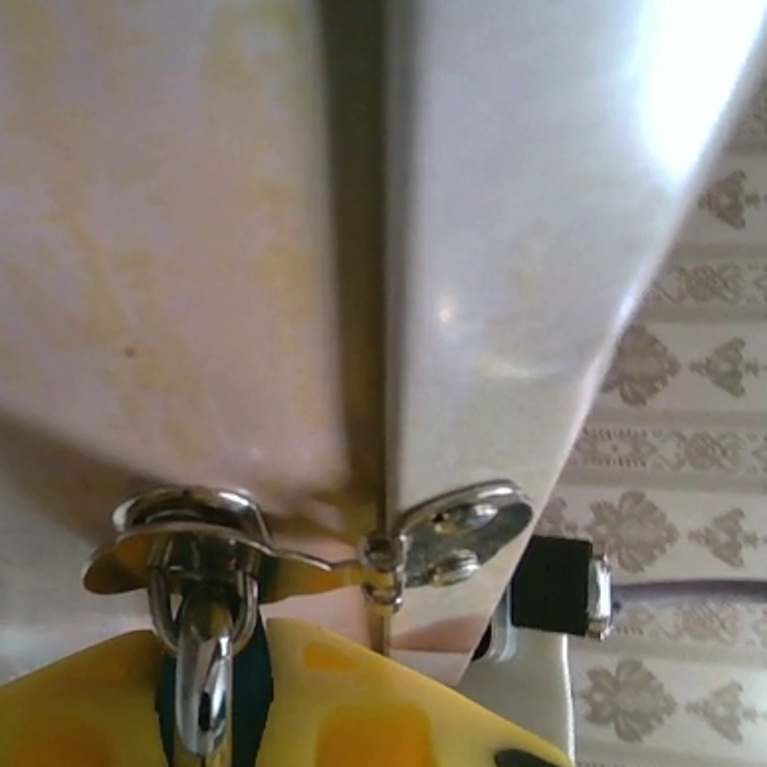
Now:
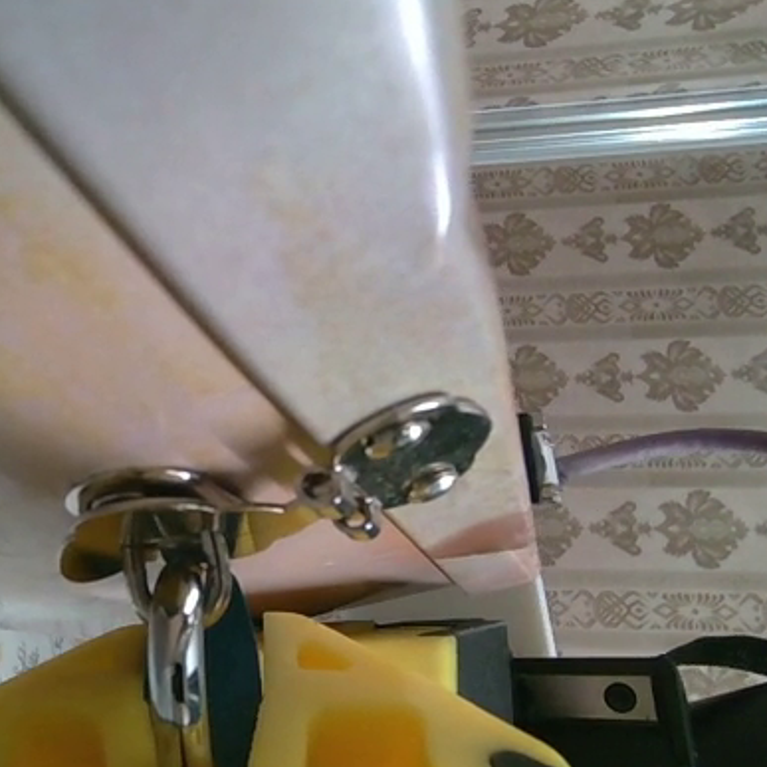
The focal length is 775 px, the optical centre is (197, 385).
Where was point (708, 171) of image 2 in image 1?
out of view
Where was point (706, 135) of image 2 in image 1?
out of view
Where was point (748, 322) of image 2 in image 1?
out of view
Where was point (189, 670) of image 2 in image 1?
moved
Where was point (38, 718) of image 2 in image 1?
on the gripper
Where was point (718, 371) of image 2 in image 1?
out of view
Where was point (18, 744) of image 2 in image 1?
on the gripper
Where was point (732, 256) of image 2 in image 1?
out of view
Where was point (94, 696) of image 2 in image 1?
on the gripper
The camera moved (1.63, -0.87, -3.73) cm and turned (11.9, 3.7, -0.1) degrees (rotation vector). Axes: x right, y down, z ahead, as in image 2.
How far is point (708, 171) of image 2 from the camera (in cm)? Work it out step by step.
Same point in image 1: out of view, so can't triangulate
Depth by eye ≈ 75.4 cm
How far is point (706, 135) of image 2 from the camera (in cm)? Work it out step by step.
Same point in image 1: out of view, so can't triangulate
Depth by eye ≈ 74.5 cm
